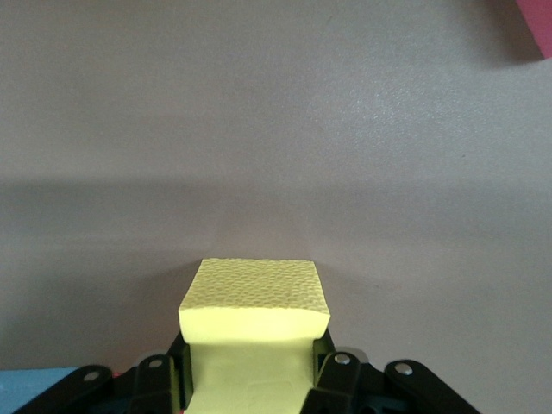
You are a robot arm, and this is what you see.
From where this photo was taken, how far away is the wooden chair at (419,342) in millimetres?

Not in the image.

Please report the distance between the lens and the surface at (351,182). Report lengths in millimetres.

183

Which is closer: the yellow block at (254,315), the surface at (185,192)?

yellow block at (254,315)

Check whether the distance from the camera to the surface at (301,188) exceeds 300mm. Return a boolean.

False

